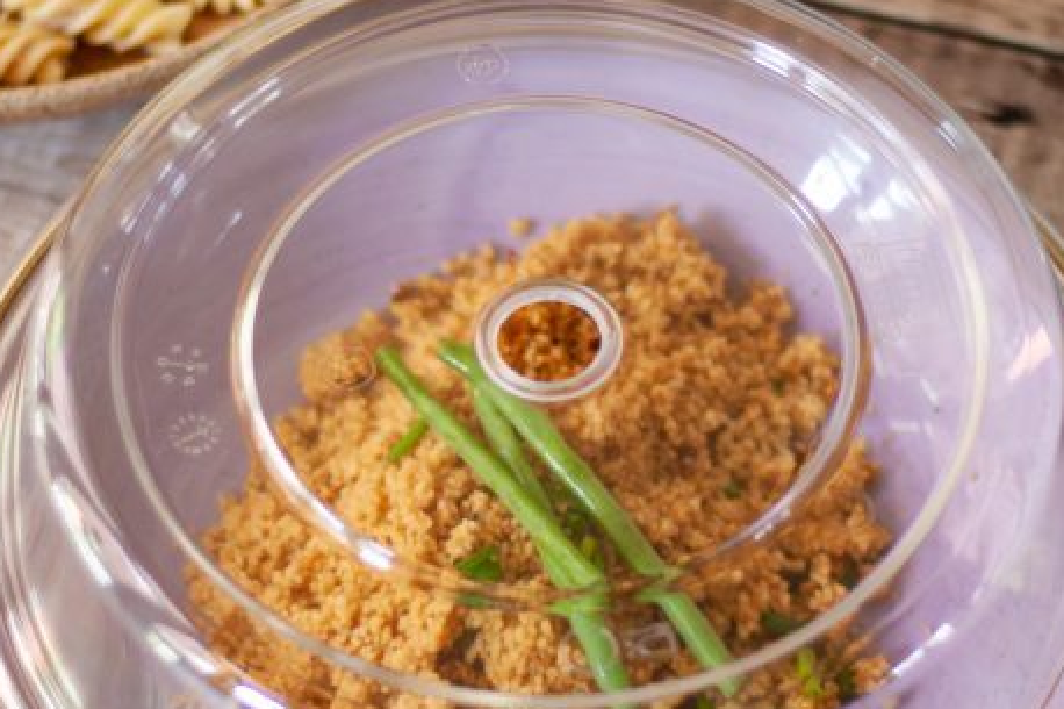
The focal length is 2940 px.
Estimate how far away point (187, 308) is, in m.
0.634
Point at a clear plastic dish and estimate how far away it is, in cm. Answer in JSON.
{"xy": [393, 198], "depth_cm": 65.6}
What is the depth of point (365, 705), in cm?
58.6
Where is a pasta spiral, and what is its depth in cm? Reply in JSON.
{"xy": [101, 10], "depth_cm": 71.7}
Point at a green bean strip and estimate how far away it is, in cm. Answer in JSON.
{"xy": [598, 510], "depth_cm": 60.1}
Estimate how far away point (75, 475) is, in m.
0.606
